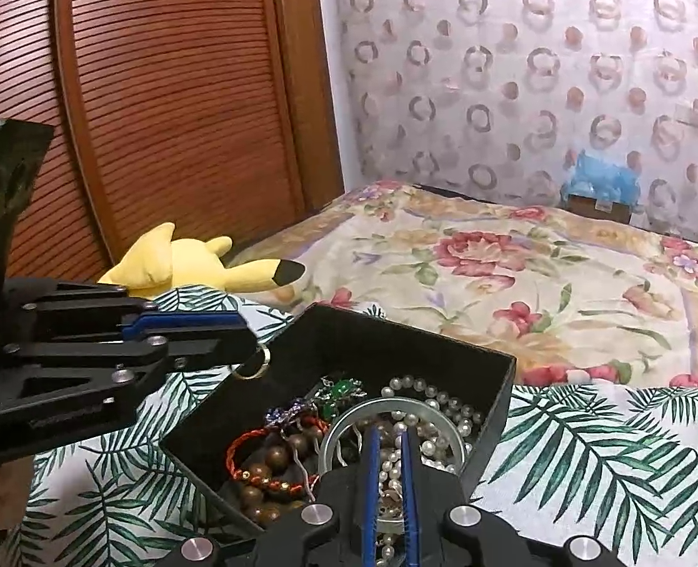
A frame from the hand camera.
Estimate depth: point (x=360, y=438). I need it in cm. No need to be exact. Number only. 18
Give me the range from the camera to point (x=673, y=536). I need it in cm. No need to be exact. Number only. 11
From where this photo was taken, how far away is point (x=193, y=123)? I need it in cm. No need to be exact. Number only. 98
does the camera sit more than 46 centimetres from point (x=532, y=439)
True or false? False
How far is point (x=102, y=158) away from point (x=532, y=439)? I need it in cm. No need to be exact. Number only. 101
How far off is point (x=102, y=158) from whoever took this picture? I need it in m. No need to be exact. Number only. 0.77
